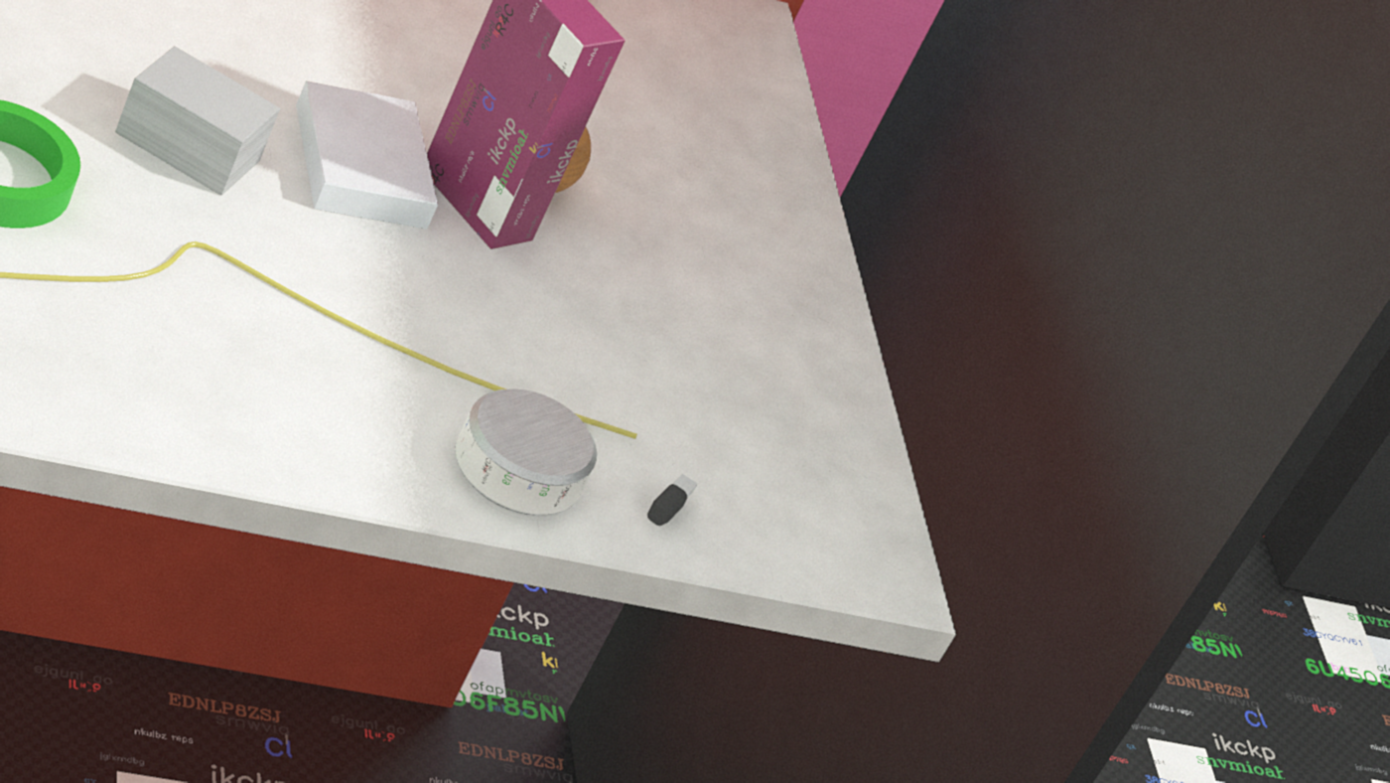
Would the box at (365, 155) be farther from the viewpoint than pixel (969, 27)? -> No.
For this image, determine the depth of the can at (525, 452). -> 2.08 m.
What is the Euclidean distance between the box at (365, 155) and the can at (525, 452)? -> 0.30 m.
